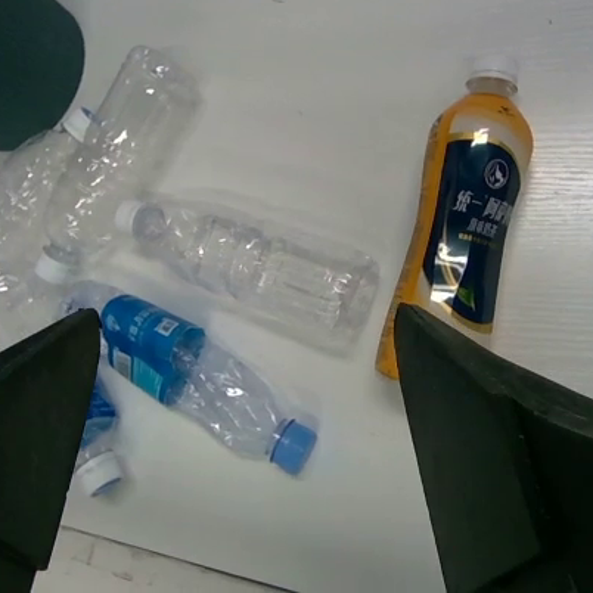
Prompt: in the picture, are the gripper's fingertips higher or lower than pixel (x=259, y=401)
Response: Higher

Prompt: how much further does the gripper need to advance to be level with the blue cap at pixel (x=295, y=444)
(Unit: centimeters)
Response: 6.5 cm

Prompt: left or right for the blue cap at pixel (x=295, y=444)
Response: Right

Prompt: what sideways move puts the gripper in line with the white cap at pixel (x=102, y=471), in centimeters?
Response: Left 11.9 cm

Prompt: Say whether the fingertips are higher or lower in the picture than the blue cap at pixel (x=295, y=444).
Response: Higher

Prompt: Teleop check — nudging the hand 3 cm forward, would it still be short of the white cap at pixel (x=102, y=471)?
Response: Yes

